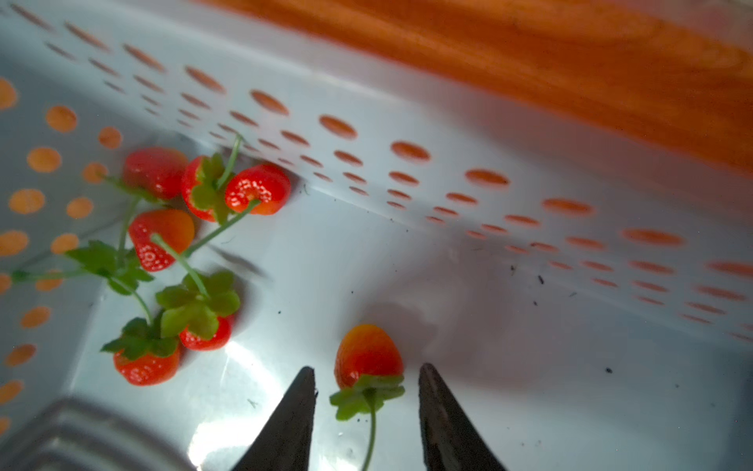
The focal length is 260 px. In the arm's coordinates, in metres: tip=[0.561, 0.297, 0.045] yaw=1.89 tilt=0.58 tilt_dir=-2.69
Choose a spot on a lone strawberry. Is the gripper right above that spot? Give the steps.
Lone strawberry: pixel (367, 350)
Where the gripper would land: (371, 377)
Gap right in the picture ≈ -0.002 m
Gap up in the picture ≈ 0.007 m
Picture right, in the arm's axes = (cos(yaw), sin(yaw)) = (cos(1.89), sin(1.89)) = (-0.314, 0.949)
Picture up, in the arm's axes = (-sin(yaw), cos(yaw)) = (-0.949, -0.314)
Move = gap right * picture right + gap up * picture up = -0.002 * (-0.314, 0.949) + 0.007 * (-0.949, -0.314) = (-0.006, -0.004) m
New position = tip + move = (0.561, 0.297) + (-0.006, -0.004) = (0.555, 0.293) m
Distance to move = sqrt((-0.006)^2 + (-0.004)^2) = 0.007 m
Lined up (within 0.02 m)? 0.007 < 0.02, so yes
